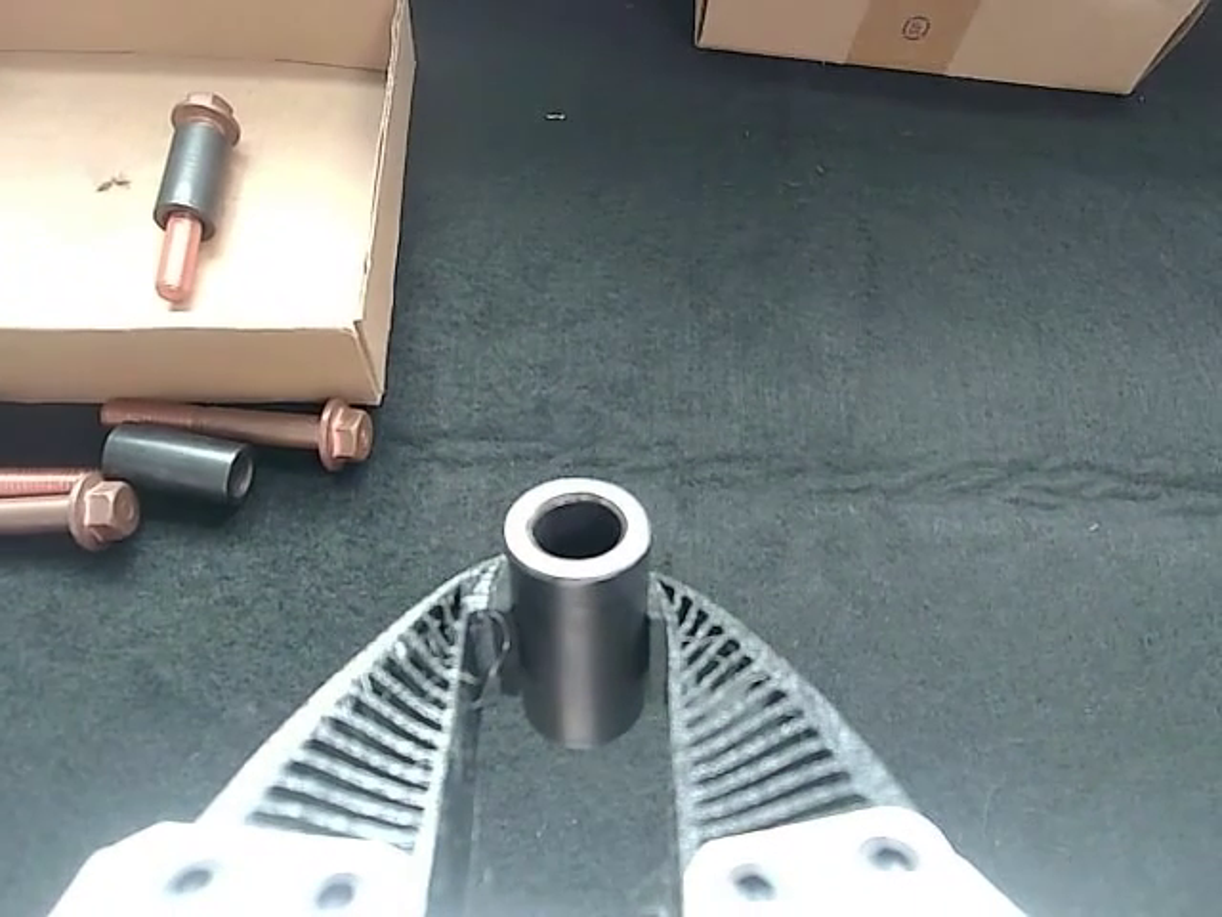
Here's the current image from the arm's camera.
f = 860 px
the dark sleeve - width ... 0.019 meters
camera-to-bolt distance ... 0.252 meters
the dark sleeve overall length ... 0.040 meters
